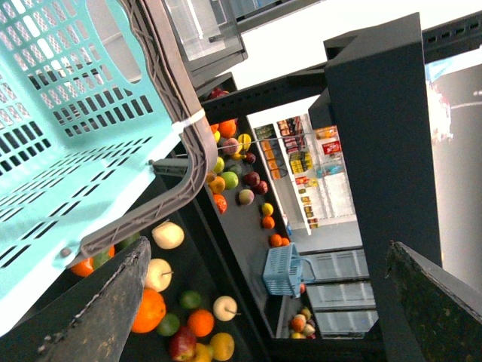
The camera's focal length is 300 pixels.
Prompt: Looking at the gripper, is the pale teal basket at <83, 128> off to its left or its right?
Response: left

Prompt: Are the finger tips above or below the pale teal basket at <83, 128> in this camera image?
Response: below

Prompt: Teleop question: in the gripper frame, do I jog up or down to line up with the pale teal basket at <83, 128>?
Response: down

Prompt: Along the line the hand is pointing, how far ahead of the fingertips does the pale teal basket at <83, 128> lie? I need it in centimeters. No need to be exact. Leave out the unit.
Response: 33

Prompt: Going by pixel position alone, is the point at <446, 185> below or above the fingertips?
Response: above

